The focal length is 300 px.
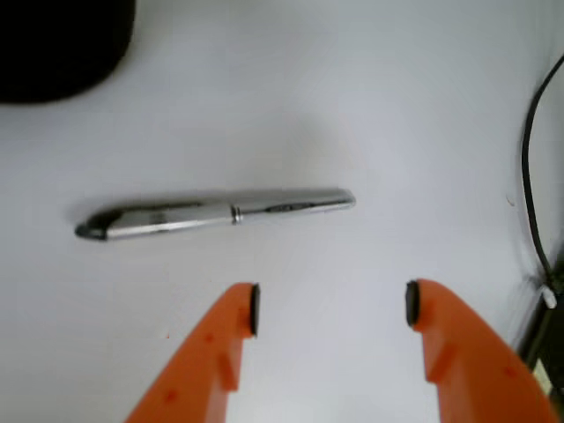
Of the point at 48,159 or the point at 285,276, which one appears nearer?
the point at 48,159

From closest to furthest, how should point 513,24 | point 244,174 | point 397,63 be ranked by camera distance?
point 244,174
point 397,63
point 513,24

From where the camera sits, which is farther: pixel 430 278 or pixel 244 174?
pixel 430 278

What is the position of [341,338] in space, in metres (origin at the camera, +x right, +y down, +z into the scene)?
(0.030, 0.073, 0.180)

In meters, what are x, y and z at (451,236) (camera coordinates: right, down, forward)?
(0.126, 0.016, 0.238)

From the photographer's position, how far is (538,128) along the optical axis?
1.050 feet

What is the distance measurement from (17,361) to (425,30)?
12.05 inches

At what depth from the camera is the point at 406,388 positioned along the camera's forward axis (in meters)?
0.210

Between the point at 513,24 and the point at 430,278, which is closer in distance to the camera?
the point at 430,278

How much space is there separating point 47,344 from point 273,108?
143mm

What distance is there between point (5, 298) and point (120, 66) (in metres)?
0.100

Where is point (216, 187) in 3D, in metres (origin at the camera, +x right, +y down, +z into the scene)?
(-0.036, -0.014, 0.145)

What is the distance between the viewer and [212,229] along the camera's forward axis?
0.143 meters

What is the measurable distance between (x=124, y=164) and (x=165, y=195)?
0.066 feet

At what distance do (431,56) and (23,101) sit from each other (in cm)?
25.3

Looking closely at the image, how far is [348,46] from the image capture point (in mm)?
191

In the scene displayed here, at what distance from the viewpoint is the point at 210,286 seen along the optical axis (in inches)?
5.58

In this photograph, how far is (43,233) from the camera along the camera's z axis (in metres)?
0.112

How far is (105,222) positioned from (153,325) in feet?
0.158

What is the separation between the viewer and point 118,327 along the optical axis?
0.404ft

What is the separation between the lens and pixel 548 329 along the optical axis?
296mm

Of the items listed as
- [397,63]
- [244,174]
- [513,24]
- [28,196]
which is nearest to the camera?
[28,196]

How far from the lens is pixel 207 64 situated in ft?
0.479
